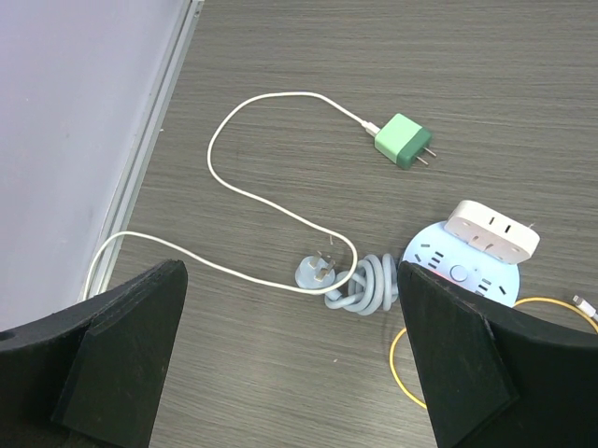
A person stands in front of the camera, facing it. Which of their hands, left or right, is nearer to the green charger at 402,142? left
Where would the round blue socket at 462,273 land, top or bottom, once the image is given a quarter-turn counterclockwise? top
